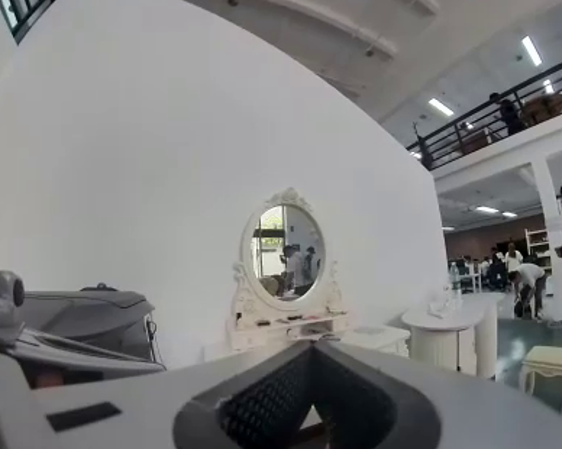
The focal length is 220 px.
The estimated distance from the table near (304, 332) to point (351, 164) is 3.9 feet.
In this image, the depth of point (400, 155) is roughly 6.0 feet.
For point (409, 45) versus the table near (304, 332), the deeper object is point (409, 45).
